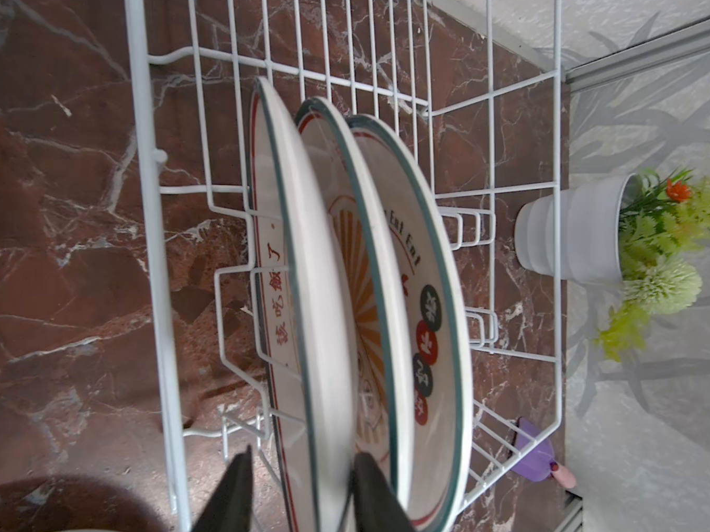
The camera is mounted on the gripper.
How far back from point (288, 204) is point (2, 421) along the optical axis? Use cm.
Around 7.8 centimetres
Work out how far point (36, 285) is from the camera's viewpoint. Use cm.
Around 16.7 centimetres
Estimate the depth separation of point (446, 104) relative to the outermost plate at (307, 263). Use cm.
Around 34.1 centimetres
From where the camera sits, does point (583, 526) lie nearer than point (439, 252)? Write 1 for yes and 0 for no.
0
Straight-line distance, point (51, 32) to the outermost plate at (307, 263)? Use cm.
Around 21.7 centimetres
